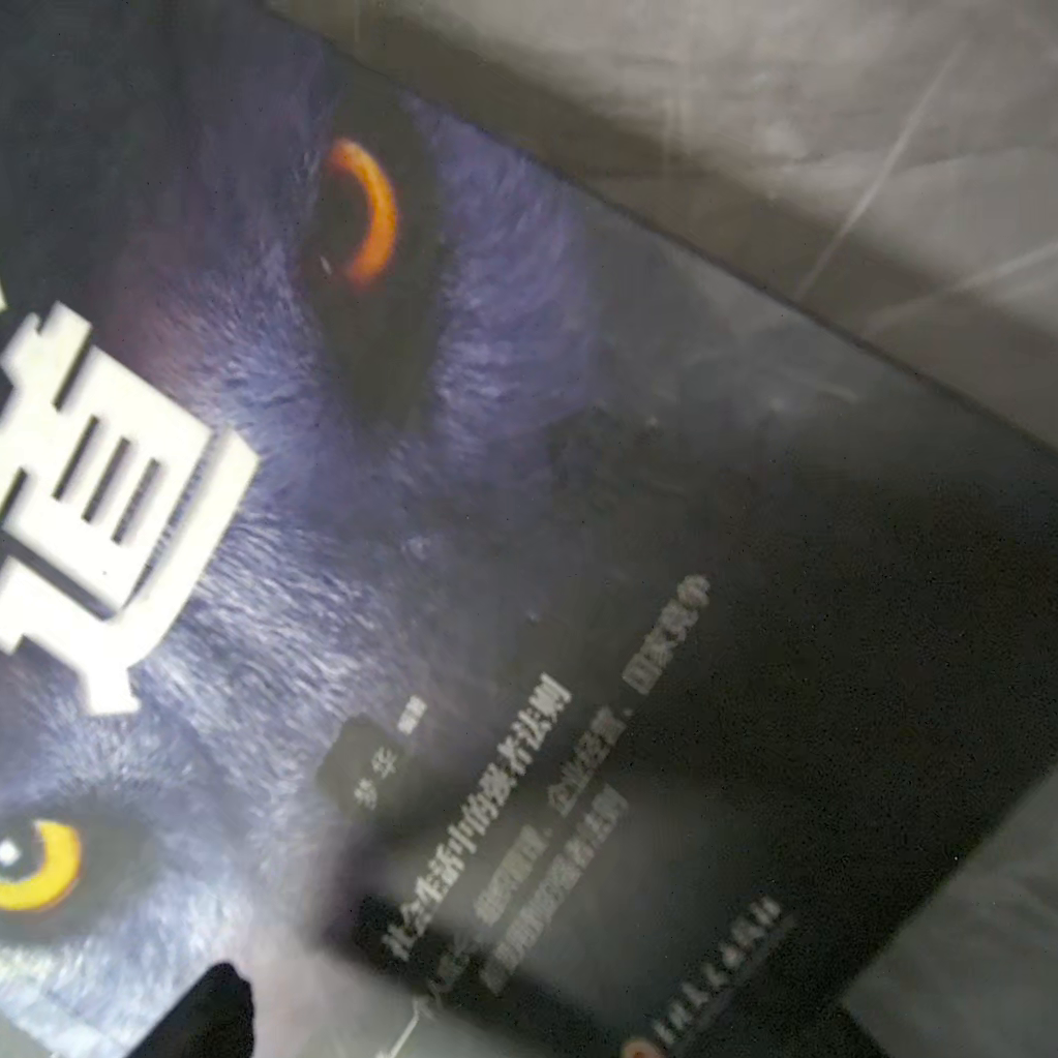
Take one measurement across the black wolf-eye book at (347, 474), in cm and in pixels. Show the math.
True span ≈ 15.1 cm
Edges: (35, 1034), (524, 158)
Apparent span = √((524 - 35)² + (1034 - 158)²) = 1003 px
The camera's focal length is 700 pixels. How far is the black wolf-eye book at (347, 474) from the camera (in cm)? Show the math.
Depth = focal length · true span / apparent span = 700 · 15.1 / 1003 = 10.5 cm
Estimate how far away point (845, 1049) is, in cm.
7.5
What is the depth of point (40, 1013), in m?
0.120
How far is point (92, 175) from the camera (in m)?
0.098
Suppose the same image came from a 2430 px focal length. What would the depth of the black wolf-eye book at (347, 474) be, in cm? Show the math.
Depth = focal length · true span / apparent span = 2430 · 15.1 / 1003 = 36.6 cm
